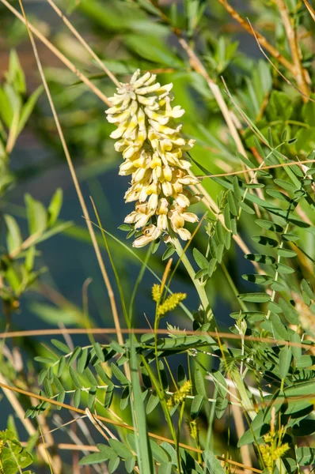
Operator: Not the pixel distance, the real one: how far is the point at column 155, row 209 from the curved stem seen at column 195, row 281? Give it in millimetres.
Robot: About 50 millimetres apart.
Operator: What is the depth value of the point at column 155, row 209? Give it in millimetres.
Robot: I'd say 520 millimetres.
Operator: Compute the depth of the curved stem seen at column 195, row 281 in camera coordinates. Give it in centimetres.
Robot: It's roughly 52.4 centimetres from the lens.
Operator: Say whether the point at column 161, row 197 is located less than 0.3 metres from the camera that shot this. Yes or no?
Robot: no
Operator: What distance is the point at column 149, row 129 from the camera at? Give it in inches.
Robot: Depth: 20.3 inches.
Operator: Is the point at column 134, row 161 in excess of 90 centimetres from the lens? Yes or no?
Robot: no
